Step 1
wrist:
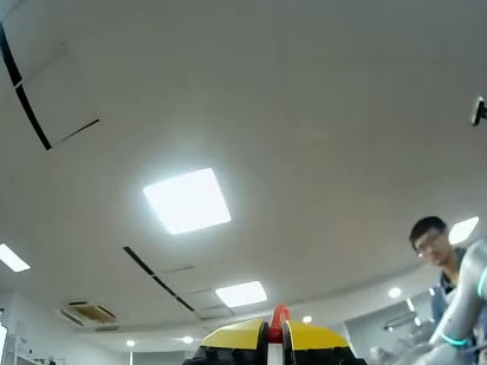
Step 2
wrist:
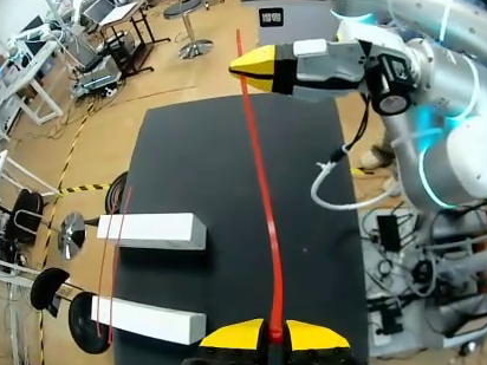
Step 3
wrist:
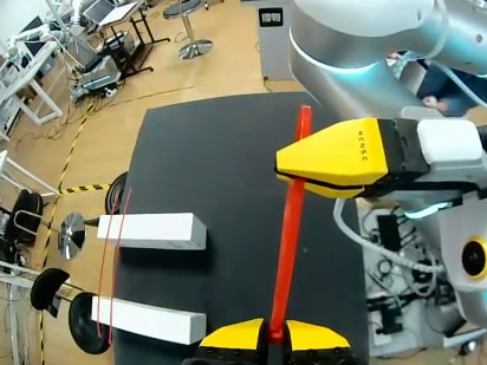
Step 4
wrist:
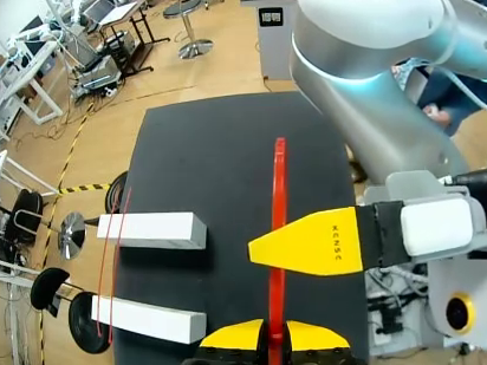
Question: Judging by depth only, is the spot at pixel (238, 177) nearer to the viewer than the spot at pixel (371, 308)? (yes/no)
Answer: yes

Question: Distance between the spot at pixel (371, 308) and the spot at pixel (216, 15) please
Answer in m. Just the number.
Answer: 3.53

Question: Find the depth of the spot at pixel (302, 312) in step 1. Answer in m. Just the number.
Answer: 3.71

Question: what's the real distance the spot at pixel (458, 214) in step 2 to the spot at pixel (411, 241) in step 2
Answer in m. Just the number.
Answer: 0.31

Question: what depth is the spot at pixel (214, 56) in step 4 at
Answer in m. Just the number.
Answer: 2.29

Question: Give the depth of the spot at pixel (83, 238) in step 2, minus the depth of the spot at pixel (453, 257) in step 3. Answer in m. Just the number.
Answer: 1.51

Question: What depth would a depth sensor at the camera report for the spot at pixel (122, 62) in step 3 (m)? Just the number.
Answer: 2.38

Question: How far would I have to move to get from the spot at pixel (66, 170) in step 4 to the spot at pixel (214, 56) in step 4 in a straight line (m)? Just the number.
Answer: 1.79

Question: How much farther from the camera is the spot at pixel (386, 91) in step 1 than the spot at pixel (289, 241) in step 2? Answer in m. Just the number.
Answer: 0.92

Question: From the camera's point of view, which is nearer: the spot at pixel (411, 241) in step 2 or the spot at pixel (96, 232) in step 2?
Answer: spot at pixel (411, 241) in step 2

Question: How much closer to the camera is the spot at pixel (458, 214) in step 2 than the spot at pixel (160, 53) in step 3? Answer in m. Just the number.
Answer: 1.62

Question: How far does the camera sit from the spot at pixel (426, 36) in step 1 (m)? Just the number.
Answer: 1.19

